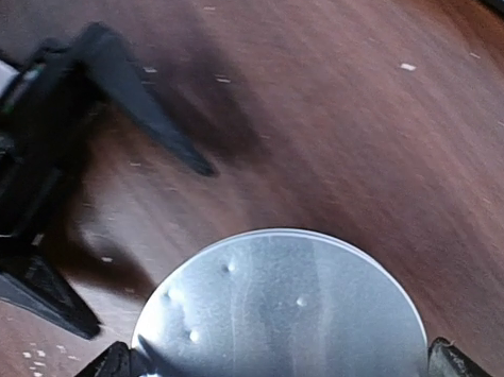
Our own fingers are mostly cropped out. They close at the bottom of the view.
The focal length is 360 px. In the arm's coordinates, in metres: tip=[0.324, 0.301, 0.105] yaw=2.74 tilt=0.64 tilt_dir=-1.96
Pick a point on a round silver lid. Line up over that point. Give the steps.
Round silver lid: pixel (282, 329)
Going straight down, the gripper lands at: (280, 365)
Offset right in the picture ≈ 0.001 m
Offset up in the picture ≈ 0.013 m
Picture right, in the arm's axes = (cos(yaw), sin(yaw)) = (cos(2.74), sin(2.74)) = (-0.920, 0.391)
Picture up, in the arm's axes = (-sin(yaw), cos(yaw)) = (-0.391, -0.920)
Move = offset right × picture right + offset up × picture up = 0.001 × (-0.920, 0.391) + 0.013 × (-0.391, -0.920) = (-0.006, -0.012) m
Goal = tip + move = (0.324, 0.301) + (-0.006, -0.012) = (0.318, 0.289) m
Length of the move = √((-0.006)² + (-0.012)²) = 0.013 m
Lined up to begin with (within 0.02 m)? 0.013 < 0.02, so yes
